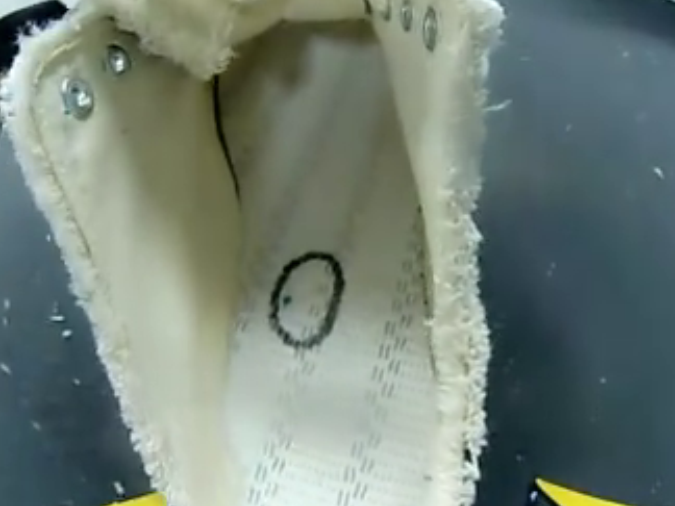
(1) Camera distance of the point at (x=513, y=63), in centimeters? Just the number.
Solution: 19.9
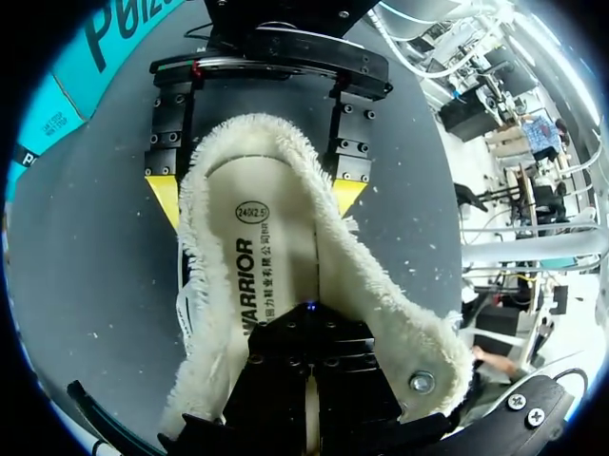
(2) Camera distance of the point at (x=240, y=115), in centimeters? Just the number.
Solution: 12.4
